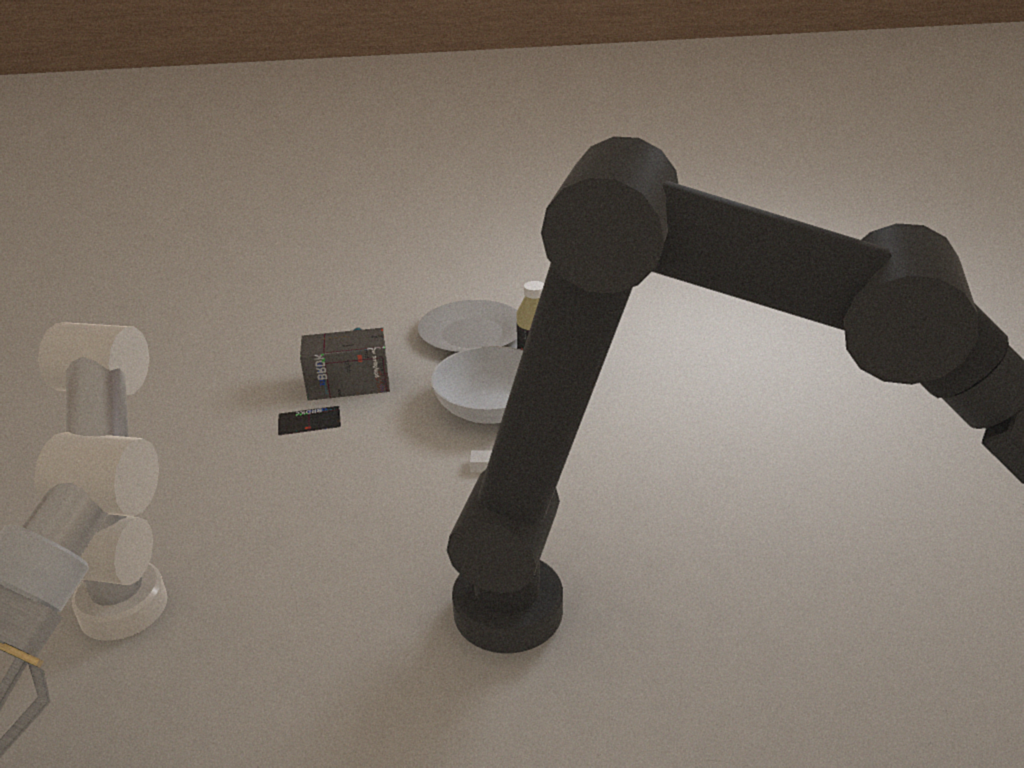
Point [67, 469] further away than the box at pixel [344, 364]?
no
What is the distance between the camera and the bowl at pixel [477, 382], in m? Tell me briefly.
Its depth is about 1.29 m.
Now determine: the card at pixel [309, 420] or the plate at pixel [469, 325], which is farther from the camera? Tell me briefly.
That would be the plate.
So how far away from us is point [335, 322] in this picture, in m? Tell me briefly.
Estimated at 1.47 m.
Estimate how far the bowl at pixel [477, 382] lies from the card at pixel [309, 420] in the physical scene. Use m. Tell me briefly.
About 0.25 m, straight-line.
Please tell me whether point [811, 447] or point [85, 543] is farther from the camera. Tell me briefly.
Point [811, 447] is more distant.
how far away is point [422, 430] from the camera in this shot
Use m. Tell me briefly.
1.20 m.
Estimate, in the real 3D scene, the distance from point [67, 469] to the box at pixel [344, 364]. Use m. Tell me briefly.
0.54 m or so.
